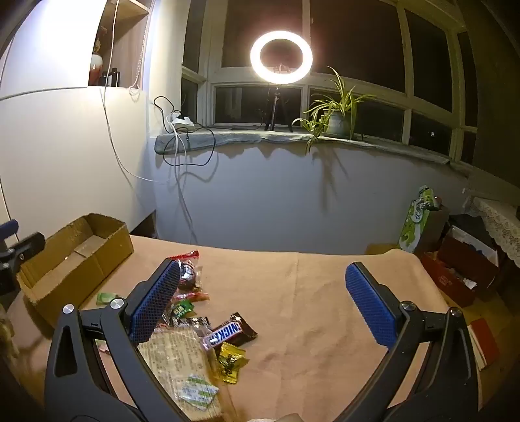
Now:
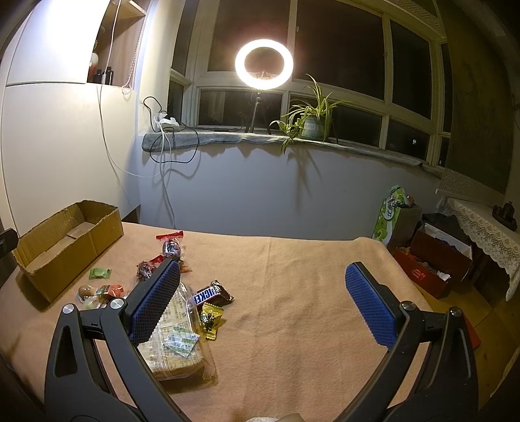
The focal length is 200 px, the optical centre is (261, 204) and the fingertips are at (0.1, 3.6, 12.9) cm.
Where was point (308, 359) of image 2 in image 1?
[339, 403]
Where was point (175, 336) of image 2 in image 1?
[190, 388]
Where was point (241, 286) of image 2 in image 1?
[266, 318]
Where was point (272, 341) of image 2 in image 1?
[300, 385]
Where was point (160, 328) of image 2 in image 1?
[172, 377]
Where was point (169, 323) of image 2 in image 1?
[183, 374]
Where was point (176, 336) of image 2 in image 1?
[192, 388]
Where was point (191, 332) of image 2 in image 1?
[208, 384]
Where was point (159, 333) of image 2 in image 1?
[172, 382]
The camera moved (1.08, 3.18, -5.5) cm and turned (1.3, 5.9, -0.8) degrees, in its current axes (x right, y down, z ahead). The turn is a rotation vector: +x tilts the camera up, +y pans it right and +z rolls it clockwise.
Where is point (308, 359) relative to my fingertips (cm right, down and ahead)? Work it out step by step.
Same point in image 1: (339, 403)
Lens distortion: too large to triangulate
Depth by eye ≈ 17.2 cm
Right of the camera ≈ 5.5 cm
Down from the camera ≈ 17.8 cm
From the fingertips = (right, down, depth) - fingertips = (5.5, 17.8, 17.2) - (0.1, 3.6, 12.9) = (5.4, 14.2, 4.3) cm
Between the fingers? no
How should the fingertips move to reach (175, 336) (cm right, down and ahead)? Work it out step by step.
Same point in image 1: (190, 388)
Lens distortion: too large to triangulate
Depth by eye ≈ 15.5 cm
Right of the camera ≈ -8.6 cm
Down from the camera ≈ 13.4 cm
From the fingertips = (right, down, depth) - fingertips = (-8.6, 13.4, 15.5) - (0.1, 3.6, 12.9) = (-8.7, 9.8, 2.6) cm
Between the fingers? no
